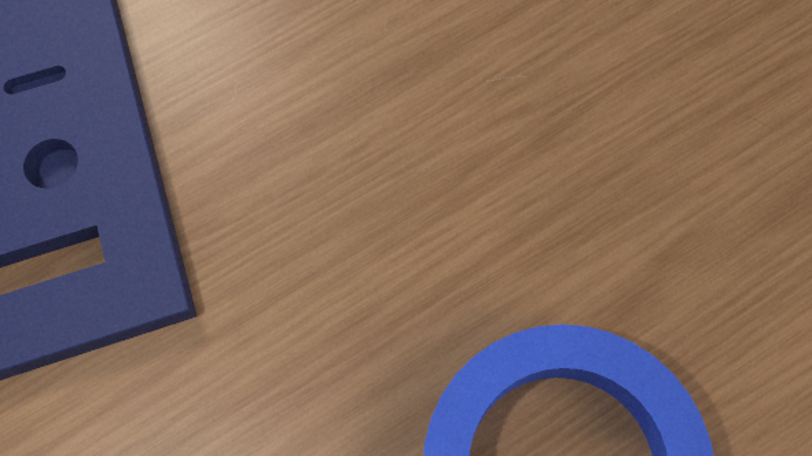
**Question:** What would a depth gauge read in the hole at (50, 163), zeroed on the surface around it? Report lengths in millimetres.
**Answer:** 11

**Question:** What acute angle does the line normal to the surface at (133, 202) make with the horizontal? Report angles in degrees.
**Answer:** 90

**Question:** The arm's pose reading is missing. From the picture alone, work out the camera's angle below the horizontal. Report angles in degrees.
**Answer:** 70

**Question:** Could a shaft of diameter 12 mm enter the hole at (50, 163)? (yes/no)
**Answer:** Yes

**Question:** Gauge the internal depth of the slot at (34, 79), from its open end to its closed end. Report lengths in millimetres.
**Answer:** 6

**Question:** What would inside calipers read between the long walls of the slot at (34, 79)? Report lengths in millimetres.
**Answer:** 8

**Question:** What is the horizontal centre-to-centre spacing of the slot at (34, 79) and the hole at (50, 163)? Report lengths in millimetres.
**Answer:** 44

